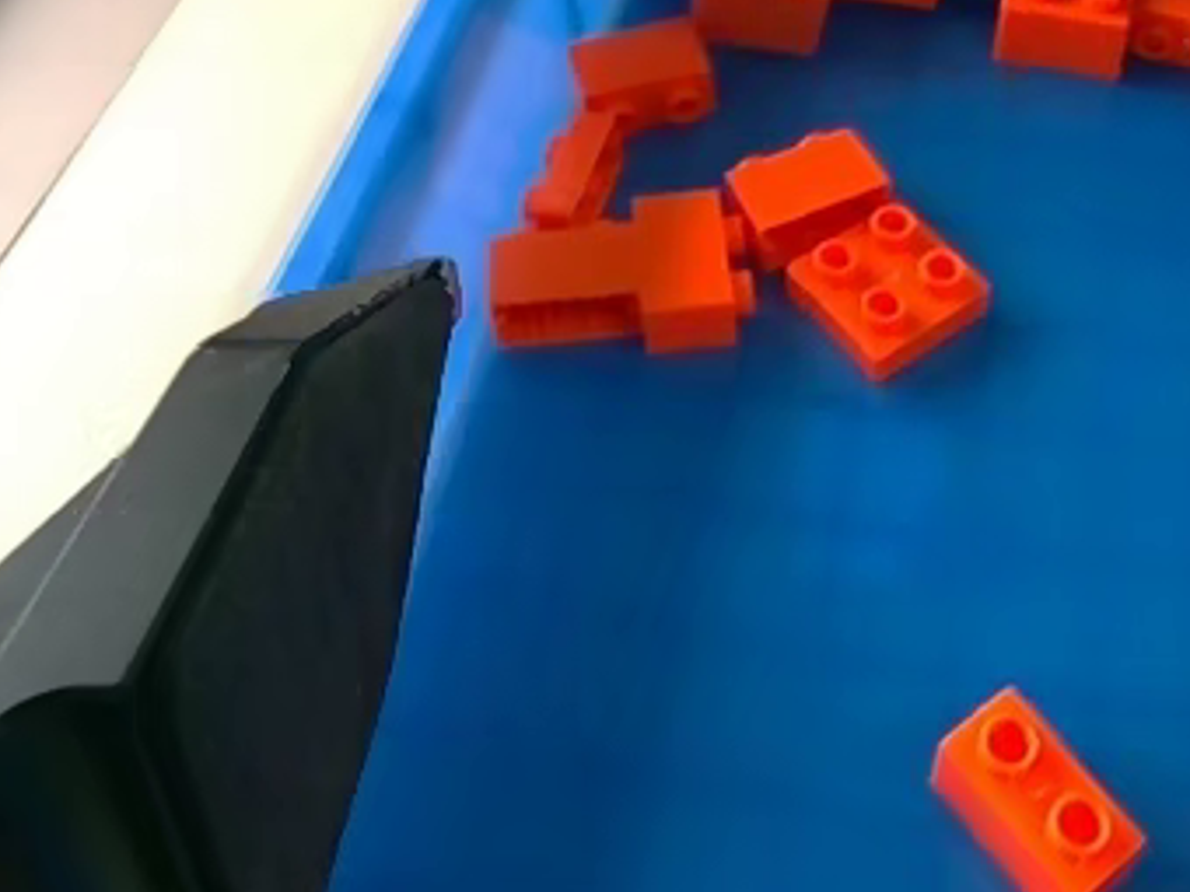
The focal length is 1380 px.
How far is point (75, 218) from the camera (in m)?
0.290
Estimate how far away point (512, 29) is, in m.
0.267
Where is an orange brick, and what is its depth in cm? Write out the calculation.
Location: (1065, 844)
Opposite edges: (960, 724), (1105, 890)
Size in pixels = √((1105 − 960)² + (890 − 724)²) = 220 px
True size ≈ 3.0 cm
Distance from the camera = focal length × true size / size in pixels = 1380 × 3.0 / 220 = 18.8 cm
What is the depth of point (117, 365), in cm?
26.5
